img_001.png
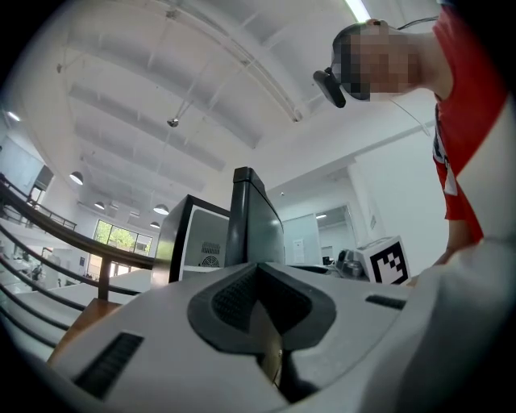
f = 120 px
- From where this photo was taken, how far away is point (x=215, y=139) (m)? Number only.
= 2.84
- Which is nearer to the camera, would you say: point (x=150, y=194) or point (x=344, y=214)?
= point (x=344, y=214)
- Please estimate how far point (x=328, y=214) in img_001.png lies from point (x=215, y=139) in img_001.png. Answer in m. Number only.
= 3.98
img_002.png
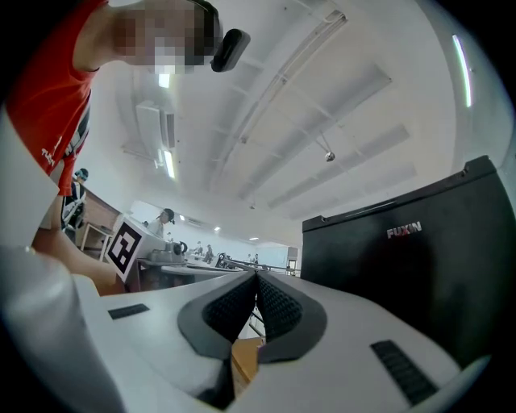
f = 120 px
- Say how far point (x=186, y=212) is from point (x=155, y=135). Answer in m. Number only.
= 3.04
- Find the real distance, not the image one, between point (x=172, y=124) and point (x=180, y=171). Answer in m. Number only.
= 2.33
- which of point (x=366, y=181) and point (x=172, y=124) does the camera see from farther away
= point (x=366, y=181)
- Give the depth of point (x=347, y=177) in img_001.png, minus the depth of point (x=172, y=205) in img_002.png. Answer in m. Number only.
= -1.07
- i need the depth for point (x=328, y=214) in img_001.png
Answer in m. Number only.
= 3.56
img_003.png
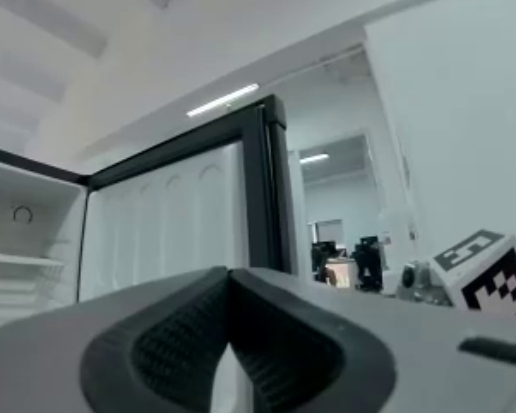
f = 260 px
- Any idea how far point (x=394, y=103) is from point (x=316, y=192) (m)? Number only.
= 3.44
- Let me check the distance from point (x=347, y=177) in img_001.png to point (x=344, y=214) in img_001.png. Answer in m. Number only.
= 1.12
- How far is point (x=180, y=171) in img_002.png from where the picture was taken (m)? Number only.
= 3.68
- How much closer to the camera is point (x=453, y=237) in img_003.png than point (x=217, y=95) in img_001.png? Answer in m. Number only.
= 0.84
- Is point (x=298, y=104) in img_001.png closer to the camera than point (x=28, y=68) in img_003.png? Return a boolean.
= True
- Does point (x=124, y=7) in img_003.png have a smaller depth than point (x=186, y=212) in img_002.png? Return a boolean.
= True
